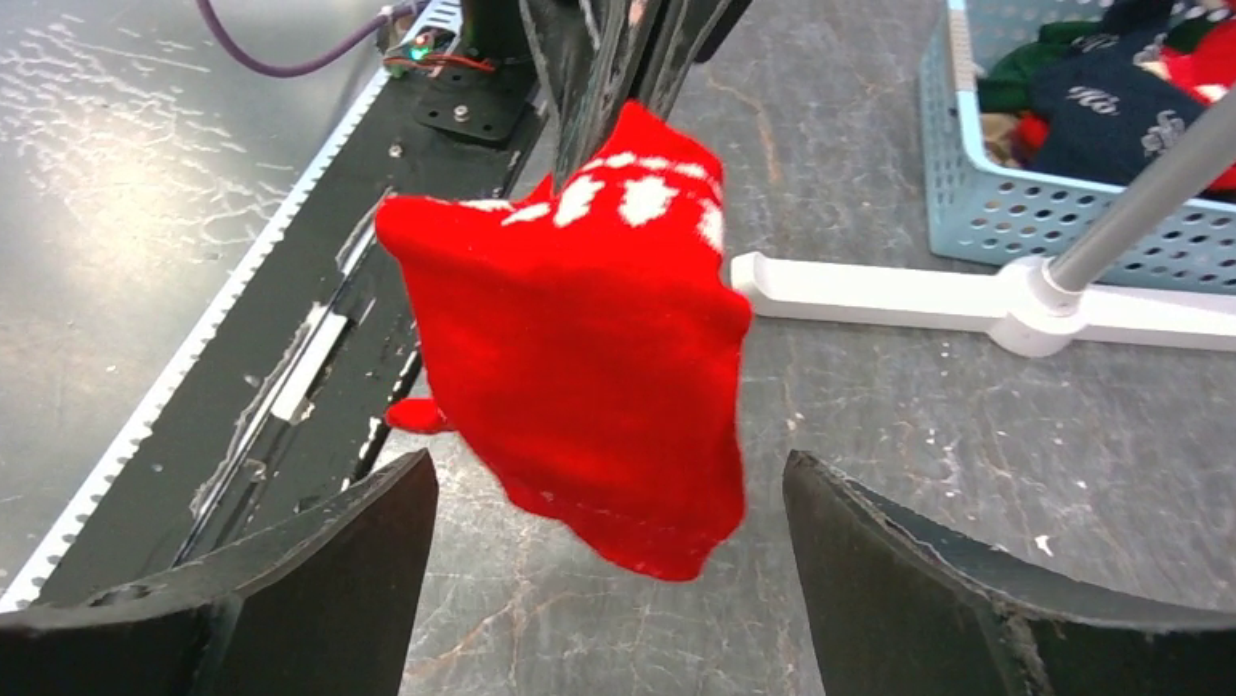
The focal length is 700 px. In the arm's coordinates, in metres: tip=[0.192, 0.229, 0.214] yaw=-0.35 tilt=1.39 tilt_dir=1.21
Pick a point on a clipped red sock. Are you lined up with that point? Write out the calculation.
Clipped red sock: pixel (584, 321)
Spot straight below the gripper: (609, 465)
Offset right in the picture ≈ -0.006 m
Offset up in the picture ≈ 0.017 m
Picture right, in the arm's axes = (cos(yaw), sin(yaw)) = (cos(-0.35), sin(-0.35)) = (0.939, -0.343)
Picture up, in the arm's axes = (-sin(yaw), cos(yaw)) = (0.343, 0.939)
Move = offset right × picture right + offset up × picture up = -0.006 × (0.939, -0.343) + 0.017 × (0.343, 0.939) = (0.000, 0.018) m
Target = tip + move = (0.192, 0.229) + (0.000, 0.018) = (0.192, 0.247) m
Length of the move = √(0.000² + 0.018²) = 0.018 m
Lined up (within 0.02 m)? 0.018 < 0.02, so yes
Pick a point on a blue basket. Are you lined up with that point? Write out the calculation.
Blue basket: pixel (1004, 212)
Spot straight below the gripper: (609, 465)
Offset right in the picture ≈ 0.240 m
Offset up in the picture ≈ 0.226 m
Picture right, in the arm's axes = (cos(yaw), sin(yaw)) = (cos(-0.35), sin(-0.35)) = (0.939, -0.343)
Picture up, in the arm's axes = (-sin(yaw), cos(yaw)) = (0.343, 0.939)
Move = offset right × picture right + offset up × picture up = 0.240 × (0.939, -0.343) + 0.226 × (0.343, 0.939) = (0.303, 0.130) m
Target = tip + move = (0.192, 0.229) + (0.303, 0.130) = (0.495, 0.359) m
Length of the move = √(0.303² + 0.130²) = 0.330 m
Lined up (within 0.02 m)? 0.330 ≥ 0.02, so no
